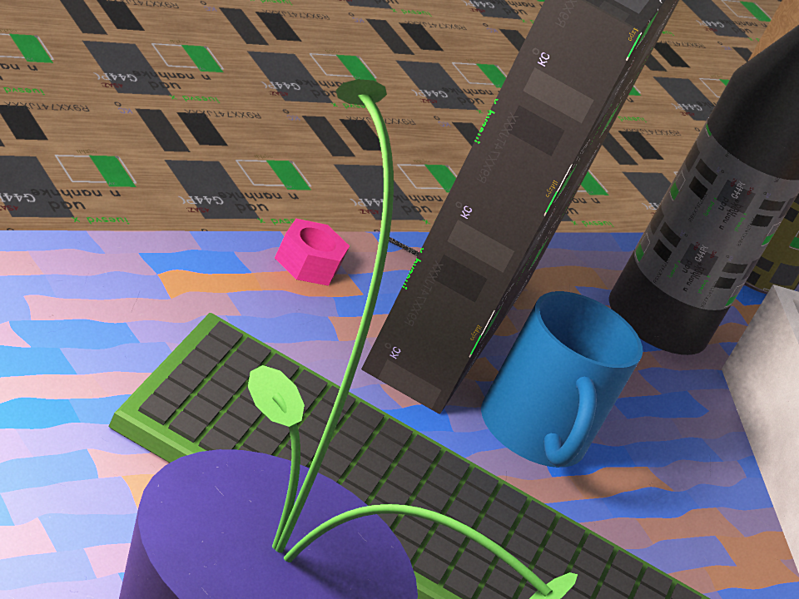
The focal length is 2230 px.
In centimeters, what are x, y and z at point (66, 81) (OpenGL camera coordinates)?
(-49.3, 32.2, -329.1)

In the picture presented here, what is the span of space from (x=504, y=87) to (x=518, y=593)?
27.9 centimetres

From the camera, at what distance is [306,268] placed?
1394 mm

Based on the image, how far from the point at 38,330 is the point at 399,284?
0.920 feet

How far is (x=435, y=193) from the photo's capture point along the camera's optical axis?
3.466m

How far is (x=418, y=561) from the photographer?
1.192m

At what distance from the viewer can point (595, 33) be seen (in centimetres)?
120.8

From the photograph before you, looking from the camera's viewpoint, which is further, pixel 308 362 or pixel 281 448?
pixel 308 362

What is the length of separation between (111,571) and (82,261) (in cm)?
26.3

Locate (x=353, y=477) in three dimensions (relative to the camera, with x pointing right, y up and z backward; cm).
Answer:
(-2.5, -9.8, -122.9)

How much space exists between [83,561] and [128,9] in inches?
99.17

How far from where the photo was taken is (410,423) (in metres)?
1.322

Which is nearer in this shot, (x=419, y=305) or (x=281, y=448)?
(x=281, y=448)

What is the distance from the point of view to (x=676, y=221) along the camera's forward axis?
147.3 centimetres

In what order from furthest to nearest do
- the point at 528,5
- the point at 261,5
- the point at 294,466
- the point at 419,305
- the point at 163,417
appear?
the point at 528,5 > the point at 261,5 > the point at 419,305 > the point at 163,417 > the point at 294,466

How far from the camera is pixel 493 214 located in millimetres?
1273

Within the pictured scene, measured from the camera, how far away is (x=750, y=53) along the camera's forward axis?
4430mm
